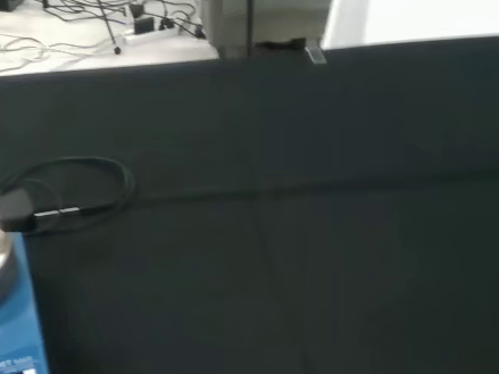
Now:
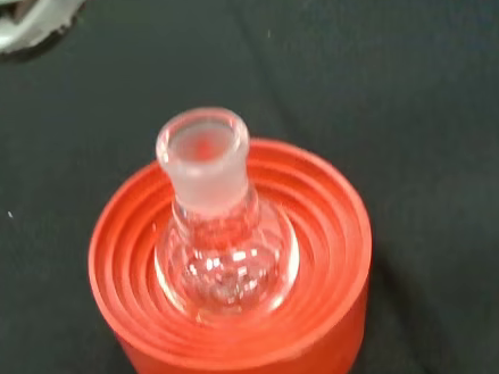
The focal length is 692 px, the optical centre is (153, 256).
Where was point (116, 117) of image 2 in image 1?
[215, 370]
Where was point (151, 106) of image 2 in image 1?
[236, 367]
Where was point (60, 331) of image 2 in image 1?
out of view
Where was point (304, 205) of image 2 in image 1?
out of view
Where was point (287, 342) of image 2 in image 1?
out of view
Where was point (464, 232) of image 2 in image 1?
out of view
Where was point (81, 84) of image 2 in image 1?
[193, 343]
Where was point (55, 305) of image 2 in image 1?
out of view
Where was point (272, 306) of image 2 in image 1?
out of view
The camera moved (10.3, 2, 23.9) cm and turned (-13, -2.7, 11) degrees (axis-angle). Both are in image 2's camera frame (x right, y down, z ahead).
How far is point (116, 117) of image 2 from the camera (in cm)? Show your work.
In image 1: (215, 370)
Lens distortion: small
With the camera's turn undone = (215, 370) rotated by (13, 2.7, -11) degrees = (253, 196)
Disparity in x = 253 − 116 = 137 px
Pixels from centre = 253 − 153 = 100 px
Depth = (focal length × move right − pixels from centre × move ahead) / disparity = (692 × 10.3 − 100 × 23.9) / 137 = (7127.6 − 2390) / 137 = 4737.6 / 137 = 34.6 cm
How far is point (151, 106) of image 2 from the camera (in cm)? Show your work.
In image 1: (236, 367)
Lens distortion: small
With the camera's turn undone = (236, 367) rotated by (13, 2.7, -11) degrees = (273, 189)
Disparity in x = 273 − 151 = 122 px
Pixels from centre = 273 − 153 = 120 px
Depth = (focal length × move right − pixels from centre × move ahead) / disparity = (692 × 10.3 − 120 × 23.9) / 122 = (7127.6 − 2868) / 122 = 4259.6 / 122 = 34.9 cm
